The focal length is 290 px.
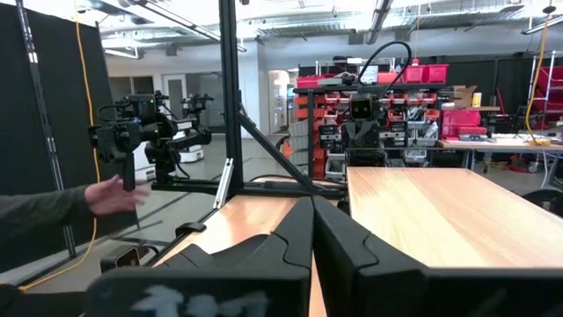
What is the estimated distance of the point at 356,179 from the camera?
1.342ft

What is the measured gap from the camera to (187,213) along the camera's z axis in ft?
9.189

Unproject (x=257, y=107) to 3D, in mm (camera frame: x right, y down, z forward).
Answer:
(-435, -884, 4804)

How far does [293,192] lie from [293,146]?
6.905ft

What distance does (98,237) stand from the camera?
2281 millimetres

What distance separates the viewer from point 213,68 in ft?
15.497

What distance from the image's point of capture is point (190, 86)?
480.7 centimetres

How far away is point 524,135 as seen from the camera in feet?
7.109

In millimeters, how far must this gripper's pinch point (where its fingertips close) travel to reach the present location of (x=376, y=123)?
509

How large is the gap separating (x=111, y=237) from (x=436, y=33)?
4.588 m

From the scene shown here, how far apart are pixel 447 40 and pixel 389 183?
4.401 meters

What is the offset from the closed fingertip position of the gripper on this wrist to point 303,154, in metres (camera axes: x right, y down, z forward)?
(0.186, -0.072, 2.651)

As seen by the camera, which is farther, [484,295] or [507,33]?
[507,33]

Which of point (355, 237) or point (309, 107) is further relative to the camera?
point (309, 107)

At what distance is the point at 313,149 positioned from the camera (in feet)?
8.458

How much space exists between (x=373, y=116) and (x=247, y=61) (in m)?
4.508

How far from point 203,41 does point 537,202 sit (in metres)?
4.909

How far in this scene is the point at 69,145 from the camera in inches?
82.06

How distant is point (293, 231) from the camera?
0.074 m

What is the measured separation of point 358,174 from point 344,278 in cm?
38.5

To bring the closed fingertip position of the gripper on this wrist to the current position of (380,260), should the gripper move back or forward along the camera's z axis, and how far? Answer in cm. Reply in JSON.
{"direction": "back", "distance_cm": 5.0}

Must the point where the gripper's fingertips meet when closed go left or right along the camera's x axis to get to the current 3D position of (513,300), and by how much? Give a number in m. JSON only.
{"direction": "right", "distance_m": 0.018}

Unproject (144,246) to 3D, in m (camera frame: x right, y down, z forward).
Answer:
(-0.231, 0.144, 0.469)

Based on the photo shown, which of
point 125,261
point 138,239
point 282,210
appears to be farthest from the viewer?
point 138,239

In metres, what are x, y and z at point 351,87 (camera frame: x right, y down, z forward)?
(0.530, -0.559, 2.183)

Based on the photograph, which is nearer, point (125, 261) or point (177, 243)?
point (125, 261)

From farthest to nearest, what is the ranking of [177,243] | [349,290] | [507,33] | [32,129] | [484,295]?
[507,33]
[32,129]
[177,243]
[349,290]
[484,295]
